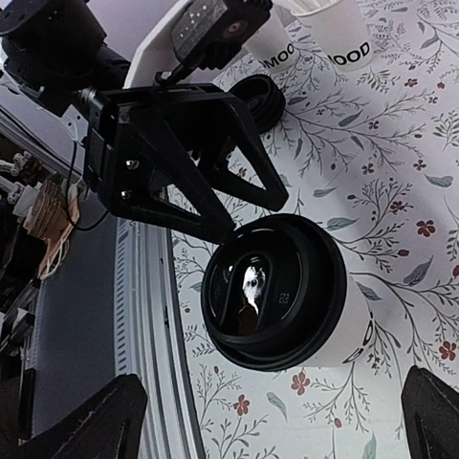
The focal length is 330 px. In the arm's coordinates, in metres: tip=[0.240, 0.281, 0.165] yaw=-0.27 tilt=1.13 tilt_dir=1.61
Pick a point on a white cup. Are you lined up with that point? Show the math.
White cup: pixel (338, 31)
Spot straight below the gripper: (391, 400)
Error right in the image ≈ 0.053 m, after correcting for the viewing angle (in raw pixels, the point is left of the landing spot)
Error up in the image ≈ 0.397 m
Image right, in the arm's axes = (cos(yaw), sin(yaw)) = (cos(-0.27), sin(-0.27)) = (0.964, -0.267)
Image up, in the arm's axes = (-sin(yaw), cos(yaw)) = (0.267, 0.964)
Move = error right × image right + error up × image up = 0.053 × (0.964, -0.267) + 0.397 × (0.267, 0.964) = (0.157, 0.369) m
New position = tip + move = (0.240, 0.281) + (0.157, 0.369) = (0.397, 0.650) m
Distance to move = √(0.157² + 0.369²) = 0.401 m
Lined up (within 0.02 m)? 0.401 ≥ 0.02, so no
